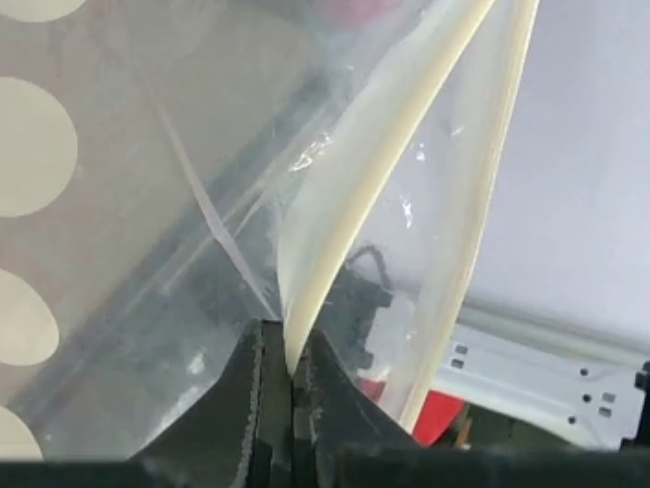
Estimate the camera's range to the bag near [155, 70]. -> 30.3cm.
What distance separates pixel [566, 372] from the camera? -> 51.7cm.
At what distance from the camera does pixel [34, 325] appear? -> 29.6cm.
